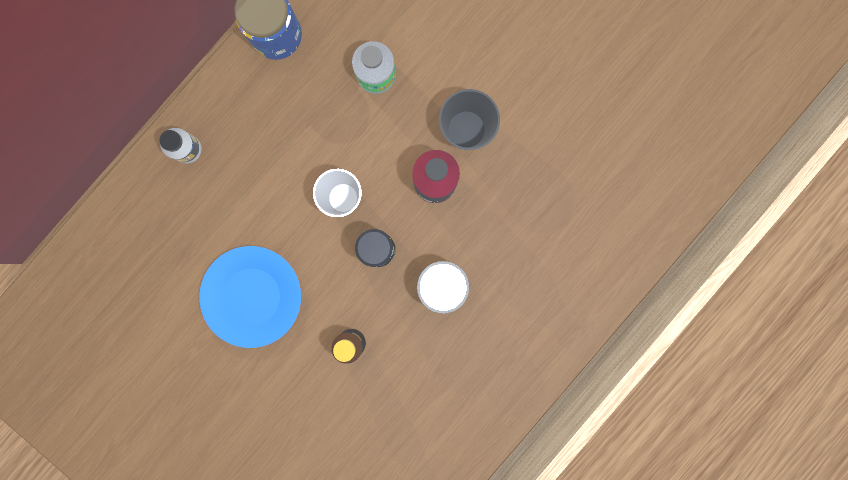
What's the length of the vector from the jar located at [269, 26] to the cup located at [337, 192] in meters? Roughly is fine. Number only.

0.3

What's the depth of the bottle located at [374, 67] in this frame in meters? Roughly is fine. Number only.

1.3

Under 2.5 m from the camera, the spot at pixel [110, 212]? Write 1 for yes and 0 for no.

1

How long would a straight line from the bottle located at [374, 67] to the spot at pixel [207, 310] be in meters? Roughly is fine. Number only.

0.4

